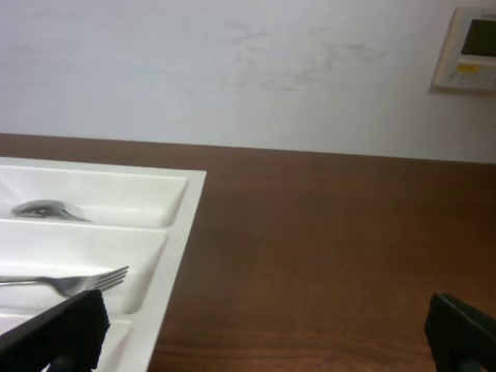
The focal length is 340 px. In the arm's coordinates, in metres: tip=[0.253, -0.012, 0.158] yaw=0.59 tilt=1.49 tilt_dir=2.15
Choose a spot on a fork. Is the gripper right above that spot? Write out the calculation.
Fork: at (69, 285)
Spot straight below the gripper: below the image
Offset right in the image: about -0.166 m
Offset up in the image: about 0.155 m
Image right, in the arm's axes = (cos(yaw), sin(yaw)) = (cos(0.59), sin(0.59)) = (0.831, 0.556)
Image up, in the arm's axes = (-sin(yaw), cos(yaw)) = (-0.556, 0.831)
Move = offset right * image right + offset up * image up = -0.166 * (0.831, 0.556) + 0.155 * (-0.556, 0.831) = (-0.224, 0.037) m
New position = tip + move = (0.253, -0.012) + (-0.224, 0.037) = (0.029, 0.025) m
Distance to move = sqrt((-0.224)^2 + 0.037^2) = 0.227 m
Lined up (within 0.02 m)? 0.227 >= 0.02, so no
